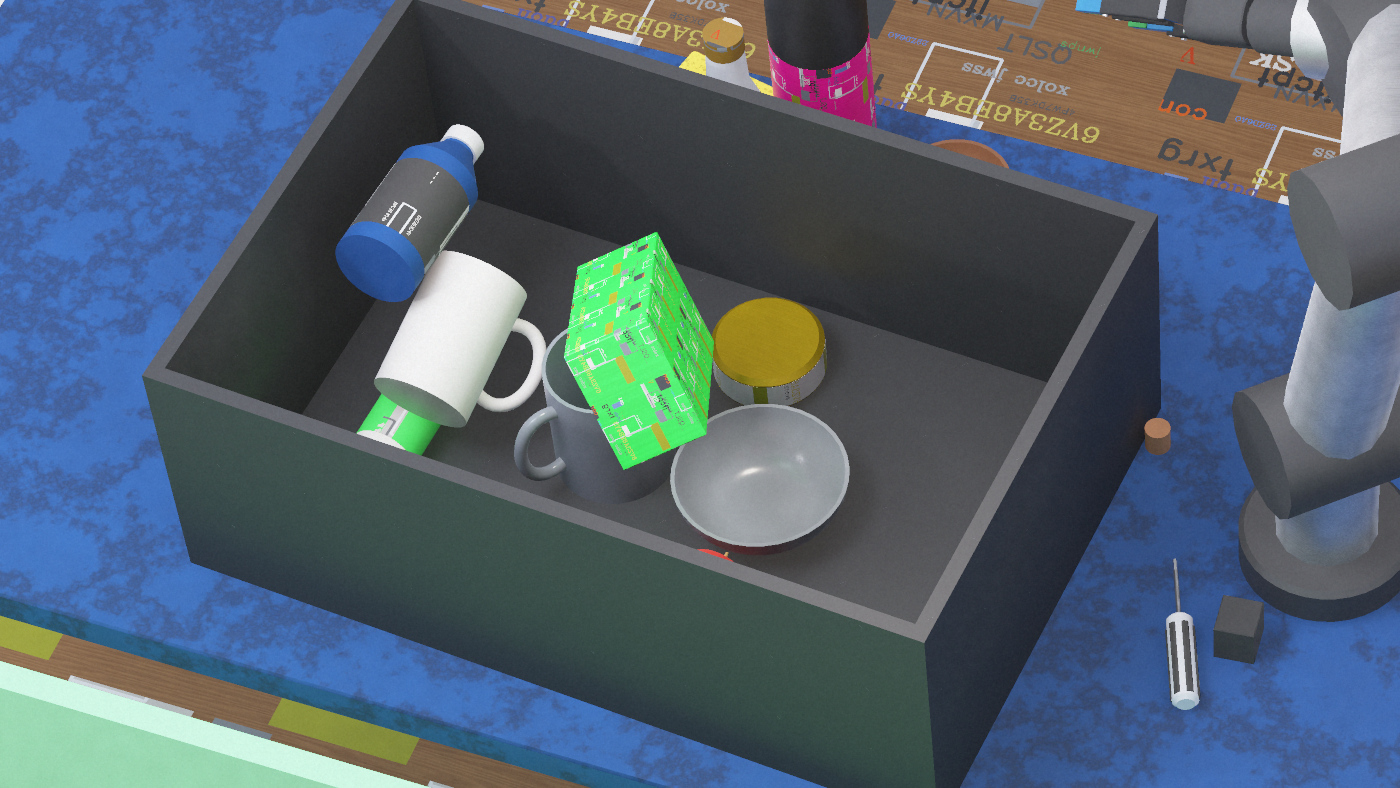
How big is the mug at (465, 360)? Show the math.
Actual size ≈ 12.0 cm
Endpoints: (436, 422), (508, 275)
Apparent size = √((508 − 436)² + (422 − 275)²) = 164 px
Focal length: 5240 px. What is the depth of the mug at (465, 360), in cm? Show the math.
Depth = focal length × actual size / apparent size = 5240 × 12.0 / 164 = 383.4 cm
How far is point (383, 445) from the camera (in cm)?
360.6
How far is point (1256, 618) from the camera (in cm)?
368.5
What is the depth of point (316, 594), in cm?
378.6
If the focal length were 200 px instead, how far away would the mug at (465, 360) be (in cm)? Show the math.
Depth = focal length × actual size / apparent size = 200 × 12.0 / 164 = 14.6 cm
